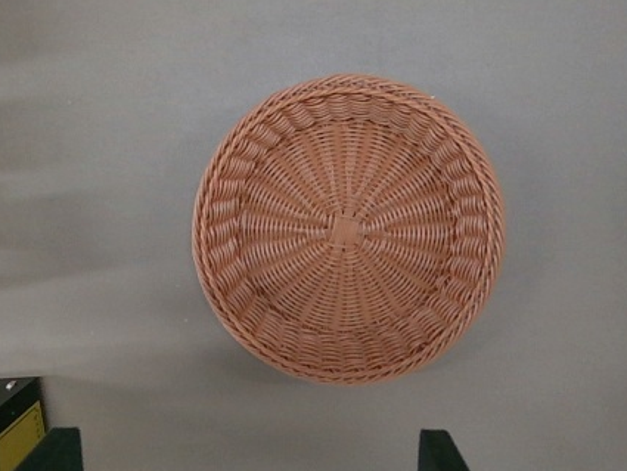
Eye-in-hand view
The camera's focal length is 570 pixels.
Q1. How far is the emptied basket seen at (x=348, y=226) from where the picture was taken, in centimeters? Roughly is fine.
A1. roughly 58 cm

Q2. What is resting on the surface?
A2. A round woven basket is resting on the grey surface.

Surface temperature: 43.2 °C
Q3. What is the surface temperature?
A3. The surface temperature is 43.2 °C.

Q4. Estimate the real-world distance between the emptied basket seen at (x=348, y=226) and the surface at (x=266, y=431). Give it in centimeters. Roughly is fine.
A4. roughly 25 cm

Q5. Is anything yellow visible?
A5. Yes, there is a yellow area on the object at the lower left.

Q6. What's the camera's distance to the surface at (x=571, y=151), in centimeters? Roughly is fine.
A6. roughly 58 cm

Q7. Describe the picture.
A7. An empty, reddish-brown round woven basket sits on a plain grey surface, with a black and yellow object at the lower left and dark gripper tips at the bottom edge.

